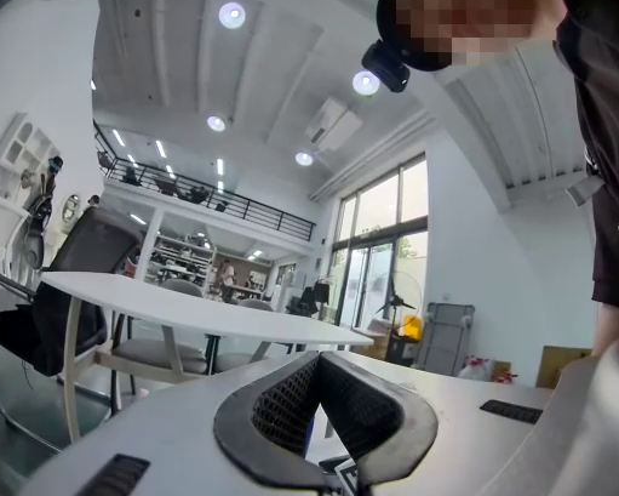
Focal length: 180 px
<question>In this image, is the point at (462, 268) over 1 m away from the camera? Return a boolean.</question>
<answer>true</answer>
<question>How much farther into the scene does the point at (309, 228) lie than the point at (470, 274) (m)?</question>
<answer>4.69 m</answer>
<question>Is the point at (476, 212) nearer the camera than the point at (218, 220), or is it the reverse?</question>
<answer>the point at (476, 212)</answer>
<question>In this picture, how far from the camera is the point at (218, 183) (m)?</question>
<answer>6.14 m</answer>
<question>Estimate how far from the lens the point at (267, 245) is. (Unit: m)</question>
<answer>6.31 m</answer>
